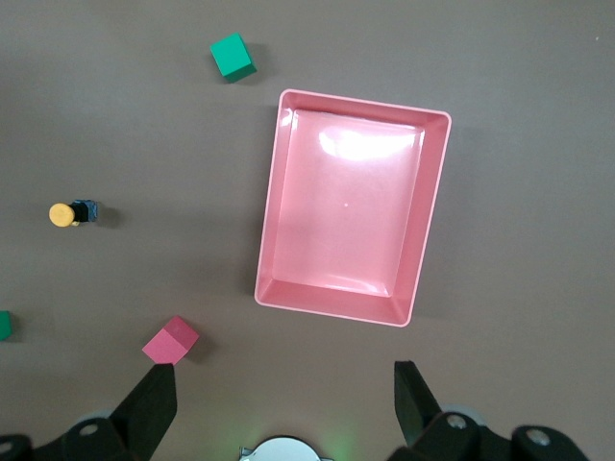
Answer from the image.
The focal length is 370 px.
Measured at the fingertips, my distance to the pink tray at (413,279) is 0.437 m.
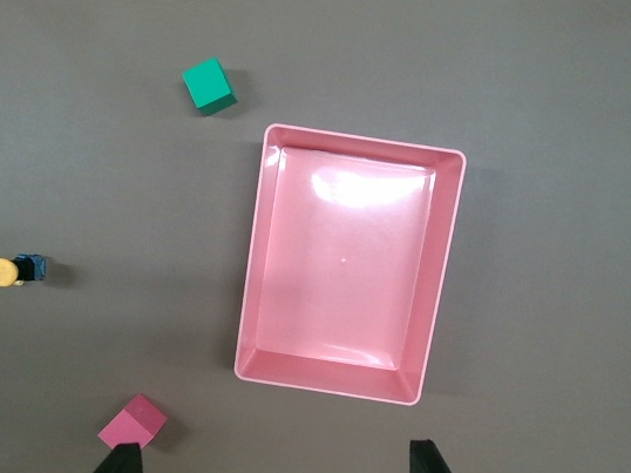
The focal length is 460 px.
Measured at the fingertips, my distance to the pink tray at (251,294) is 0.445 m.
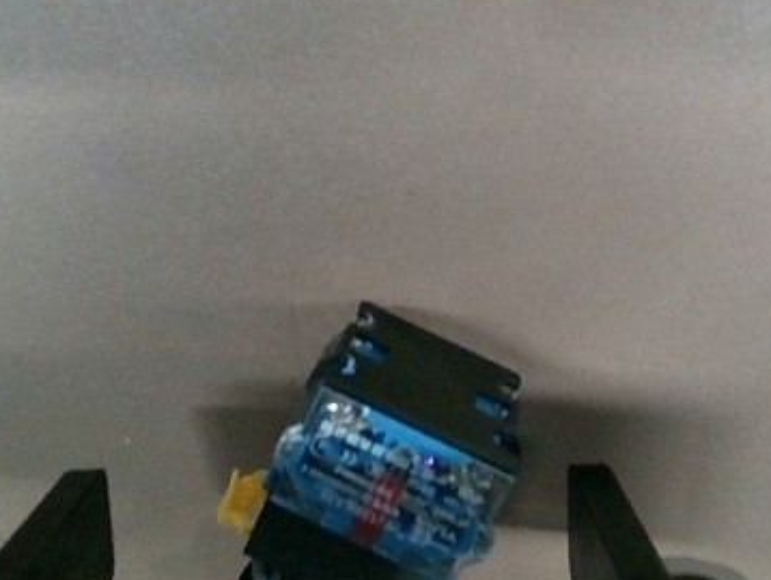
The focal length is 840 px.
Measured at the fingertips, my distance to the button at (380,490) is 0.039 m.
